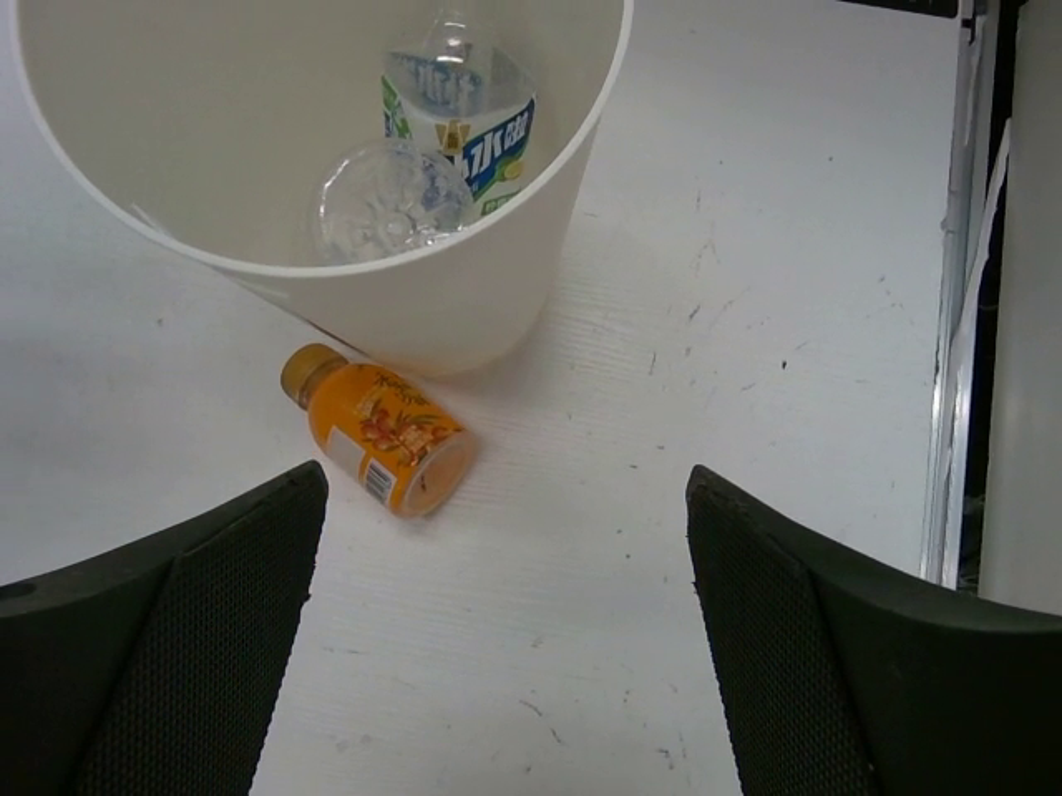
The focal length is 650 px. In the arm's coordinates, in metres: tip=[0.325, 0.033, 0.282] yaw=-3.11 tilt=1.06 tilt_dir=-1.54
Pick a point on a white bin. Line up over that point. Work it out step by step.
White bin: at (415, 315)
Spot straight below the gripper: (523, 506)
Error right in the picture: about -0.039 m
Error up in the picture: about 0.068 m
Picture right, in the arm's axes = (cos(yaw), sin(yaw)) = (cos(-3.11), sin(-3.11)) = (-1.000, -0.032)
Picture up, in the arm's axes = (-sin(yaw), cos(yaw)) = (0.032, -1.000)
Move = error right * picture right + error up * picture up = -0.039 * (-1.000, -0.032) + 0.068 * (0.032, -1.000) = (0.041, -0.067) m
New position = tip + move = (0.325, 0.033) + (0.041, -0.067) = (0.366, -0.034) m
Distance to move = sqrt(0.041^2 + (-0.067)^2) = 0.079 m
Lined up already (within 0.02 m)? 0.079 >= 0.02, so no
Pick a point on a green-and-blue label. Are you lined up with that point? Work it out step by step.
Green-and-blue label: at (495, 150)
Spot straight below the gripper: (523, 506)
Error right in the picture: about -0.013 m
Error up in the picture: about 0.163 m
Picture right, in the arm's axes = (cos(yaw), sin(yaw)) = (cos(-3.11), sin(-3.11)) = (-1.000, -0.032)
Picture up, in the arm's axes = (-sin(yaw), cos(yaw)) = (0.032, -1.000)
Move = error right * picture right + error up * picture up = -0.013 * (-1.000, -0.032) + 0.163 * (0.032, -1.000) = (0.018, -0.163) m
New position = tip + move = (0.325, 0.033) + (0.018, -0.163) = (0.343, -0.130) m
Distance to move = sqrt(0.018^2 + (-0.163)^2) = 0.164 m
Lined up (within 0.02 m)? 0.164 >= 0.02, so no
